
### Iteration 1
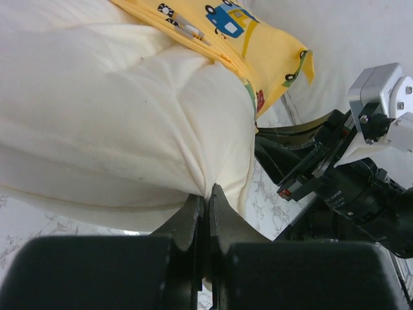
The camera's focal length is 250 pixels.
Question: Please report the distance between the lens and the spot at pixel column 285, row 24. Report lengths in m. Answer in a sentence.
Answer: In this image, the depth of the spot at pixel column 285, row 24 is roughly 0.52 m.

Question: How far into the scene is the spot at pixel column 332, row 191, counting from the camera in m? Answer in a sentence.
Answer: Relative to the camera, the spot at pixel column 332, row 191 sits at a depth of 0.24 m.


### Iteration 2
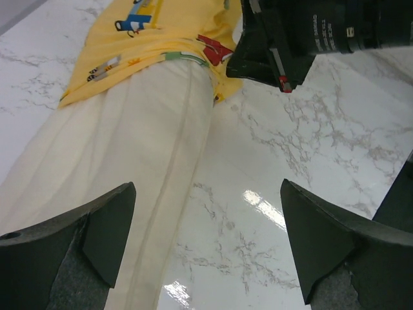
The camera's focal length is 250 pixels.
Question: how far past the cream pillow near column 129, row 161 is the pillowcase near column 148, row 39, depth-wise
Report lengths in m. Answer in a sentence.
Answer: Compared with the cream pillow near column 129, row 161, the pillowcase near column 148, row 39 is farther from the lens by 0.06 m.


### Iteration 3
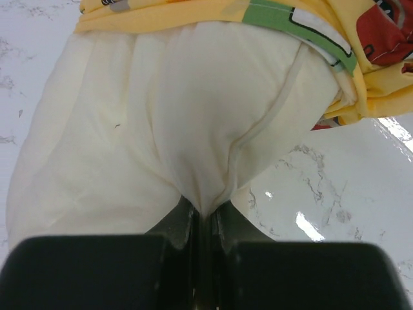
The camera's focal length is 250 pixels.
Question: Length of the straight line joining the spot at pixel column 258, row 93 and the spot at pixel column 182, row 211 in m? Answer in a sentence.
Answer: A string stretched from the spot at pixel column 258, row 93 to the spot at pixel column 182, row 211 would measure 0.06 m.

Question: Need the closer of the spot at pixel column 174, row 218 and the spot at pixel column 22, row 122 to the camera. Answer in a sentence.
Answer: Of the spot at pixel column 174, row 218 and the spot at pixel column 22, row 122, the lower depth value goes to the spot at pixel column 174, row 218.

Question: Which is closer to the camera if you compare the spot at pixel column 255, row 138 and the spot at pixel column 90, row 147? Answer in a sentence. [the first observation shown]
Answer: Between the spot at pixel column 255, row 138 and the spot at pixel column 90, row 147, the one more in the foreground is the spot at pixel column 90, row 147.

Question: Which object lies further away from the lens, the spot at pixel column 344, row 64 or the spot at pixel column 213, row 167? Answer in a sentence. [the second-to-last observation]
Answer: Of the spot at pixel column 344, row 64 and the spot at pixel column 213, row 167, the one farther from the camera is the spot at pixel column 344, row 64.


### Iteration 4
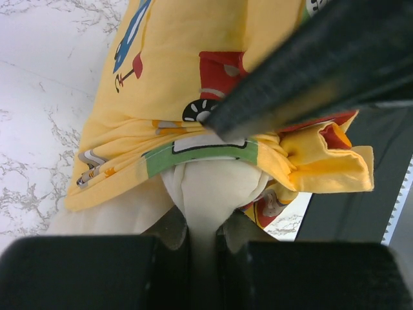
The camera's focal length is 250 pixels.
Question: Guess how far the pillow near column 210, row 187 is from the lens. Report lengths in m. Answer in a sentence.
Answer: The distance between the lens and the pillow near column 210, row 187 is 0.09 m.

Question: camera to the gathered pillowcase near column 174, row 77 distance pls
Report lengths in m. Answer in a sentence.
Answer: Measured from the camera, the gathered pillowcase near column 174, row 77 is 0.10 m away.

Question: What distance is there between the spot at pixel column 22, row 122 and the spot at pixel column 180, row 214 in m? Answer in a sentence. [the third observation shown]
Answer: The actual distance between the spot at pixel column 22, row 122 and the spot at pixel column 180, row 214 is close to 0.36 m.

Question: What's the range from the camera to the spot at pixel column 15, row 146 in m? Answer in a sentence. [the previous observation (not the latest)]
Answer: Seen from the camera, the spot at pixel column 15, row 146 lies at a depth of 0.36 m.

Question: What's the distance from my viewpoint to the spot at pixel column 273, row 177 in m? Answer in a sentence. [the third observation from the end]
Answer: The range from the camera to the spot at pixel column 273, row 177 is 0.40 m.

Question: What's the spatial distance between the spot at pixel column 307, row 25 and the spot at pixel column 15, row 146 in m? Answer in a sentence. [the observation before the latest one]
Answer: Going straight from the spot at pixel column 307, row 25 to the spot at pixel column 15, row 146 covers 0.41 m.

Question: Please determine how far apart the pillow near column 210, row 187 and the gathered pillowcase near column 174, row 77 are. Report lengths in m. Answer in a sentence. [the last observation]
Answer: The 3D distance between the pillow near column 210, row 187 and the gathered pillowcase near column 174, row 77 comes to 0.04 m.

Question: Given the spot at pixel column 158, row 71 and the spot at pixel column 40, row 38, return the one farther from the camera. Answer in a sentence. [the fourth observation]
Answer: Between the spot at pixel column 40, row 38 and the spot at pixel column 158, row 71, the one that lies farther from the camera is the spot at pixel column 40, row 38.

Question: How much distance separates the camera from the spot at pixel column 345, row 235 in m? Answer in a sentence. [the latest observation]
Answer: The estimated depth of the spot at pixel column 345, row 235 from the camera is 0.34 m.

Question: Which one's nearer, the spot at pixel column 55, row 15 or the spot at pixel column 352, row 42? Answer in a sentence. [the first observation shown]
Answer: Looking at the spot at pixel column 55, row 15 and the spot at pixel column 352, row 42, what sits nearer the lens is the spot at pixel column 55, row 15.

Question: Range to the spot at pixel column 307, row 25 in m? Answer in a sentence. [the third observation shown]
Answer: Measured from the camera, the spot at pixel column 307, row 25 is 0.09 m away.

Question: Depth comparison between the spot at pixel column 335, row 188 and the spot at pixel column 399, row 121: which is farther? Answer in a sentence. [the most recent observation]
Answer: Comparing how far the spot at pixel column 335, row 188 and the spot at pixel column 399, row 121 are from the camera, the farther is the spot at pixel column 399, row 121.

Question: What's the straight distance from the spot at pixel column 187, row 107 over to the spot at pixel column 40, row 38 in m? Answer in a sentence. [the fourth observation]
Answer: Measured point to point, the spot at pixel column 187, row 107 and the spot at pixel column 40, row 38 are 0.31 m apart.

